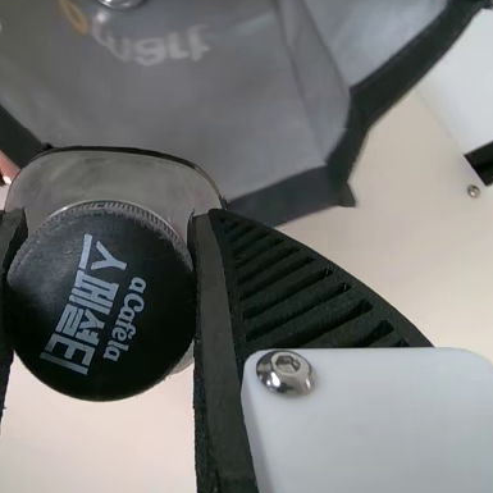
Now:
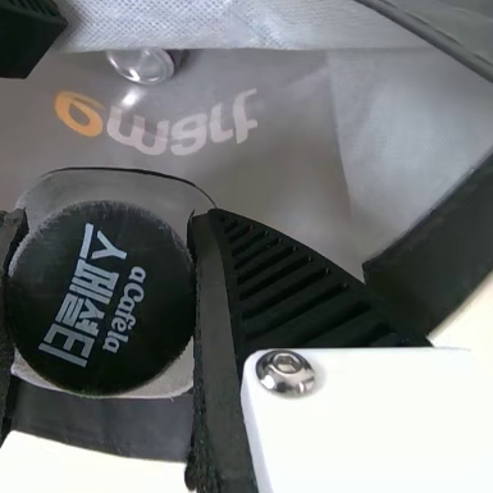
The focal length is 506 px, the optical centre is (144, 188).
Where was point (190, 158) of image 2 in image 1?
[152, 69]
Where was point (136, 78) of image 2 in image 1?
[107, 2]
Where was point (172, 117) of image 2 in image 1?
[133, 37]
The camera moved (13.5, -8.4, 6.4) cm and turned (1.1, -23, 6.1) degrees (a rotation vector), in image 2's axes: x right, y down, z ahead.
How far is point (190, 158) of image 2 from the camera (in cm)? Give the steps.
In image 1: (152, 69)
Lens distortion: small
Without the rotation = (152, 69) rotated by (-1.1, 23, -6.1) degrees = (353, 58)
Parallax in x = 353 − 190 = 163 px
Pixels from centre = 353 − 144 = 209 px
Depth = (focal length × move right − pixels from centre × move ahead) ÷ parallax = (506 × 13.5 − 209 × 6.4) ÷ 163 = (6831 − 1337.6) ÷ 163 = 5493.4 ÷ 163 = 33.7 cm
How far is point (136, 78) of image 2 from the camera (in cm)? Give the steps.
In image 1: (107, 2)
Lens distortion: small
Without the rotation = (107, 2) rotated by (-1.1, 23, -6.1) degrees = (295, -1)
Parallax in x = 295 − 136 = 159 px
Pixels from centre = 295 − 144 = 151 px
Depth = (focal length × move right − pixels from centre × move ahead) ÷ parallax = (506 × 13.5 − 151 × 6.4) ÷ 159 = (6831 − 966.4) ÷ 159 = 5864.6 ÷ 159 = 36.9 cm
